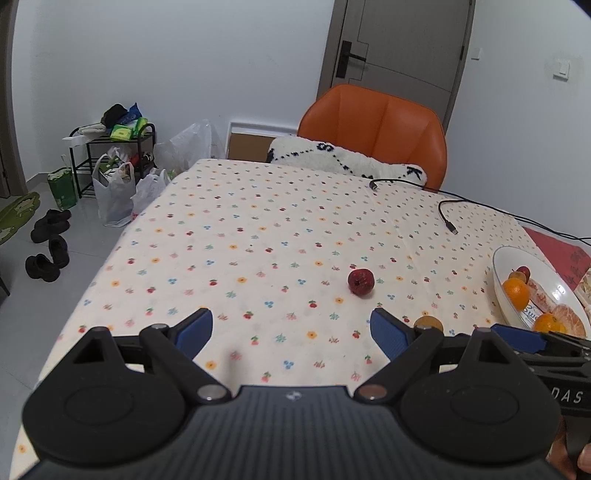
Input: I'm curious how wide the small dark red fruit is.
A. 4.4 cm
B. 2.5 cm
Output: B
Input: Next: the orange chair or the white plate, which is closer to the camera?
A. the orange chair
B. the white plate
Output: B
